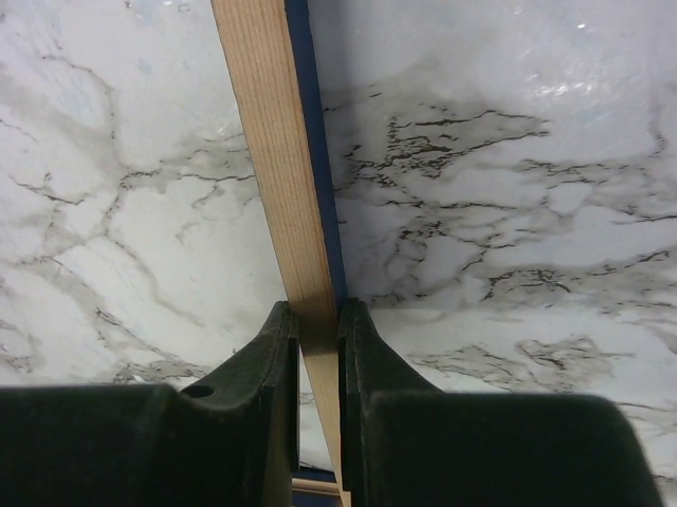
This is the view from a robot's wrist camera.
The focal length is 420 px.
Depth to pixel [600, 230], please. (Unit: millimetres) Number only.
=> 114
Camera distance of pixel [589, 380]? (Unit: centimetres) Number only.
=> 15.1
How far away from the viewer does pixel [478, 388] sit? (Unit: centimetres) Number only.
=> 16.8
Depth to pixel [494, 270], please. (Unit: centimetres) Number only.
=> 13.1
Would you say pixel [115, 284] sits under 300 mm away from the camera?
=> yes
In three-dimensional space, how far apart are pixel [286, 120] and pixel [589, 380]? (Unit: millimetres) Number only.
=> 141
